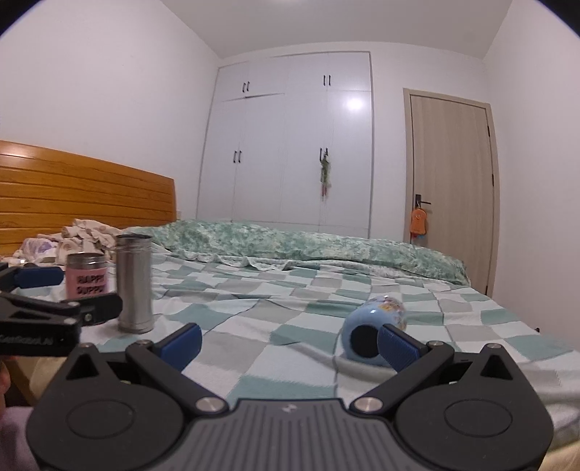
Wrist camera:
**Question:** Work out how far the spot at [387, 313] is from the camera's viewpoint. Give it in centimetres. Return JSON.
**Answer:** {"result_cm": 32.5}

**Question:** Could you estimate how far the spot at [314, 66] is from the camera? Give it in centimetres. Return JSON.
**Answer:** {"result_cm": 223.1}

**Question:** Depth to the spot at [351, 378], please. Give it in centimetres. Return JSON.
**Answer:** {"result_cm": 27.9}

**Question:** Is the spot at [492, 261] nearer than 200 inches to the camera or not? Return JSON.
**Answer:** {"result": true}

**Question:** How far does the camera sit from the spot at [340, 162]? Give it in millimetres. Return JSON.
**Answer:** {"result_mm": 2260}

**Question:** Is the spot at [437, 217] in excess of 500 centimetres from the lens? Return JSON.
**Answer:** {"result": false}

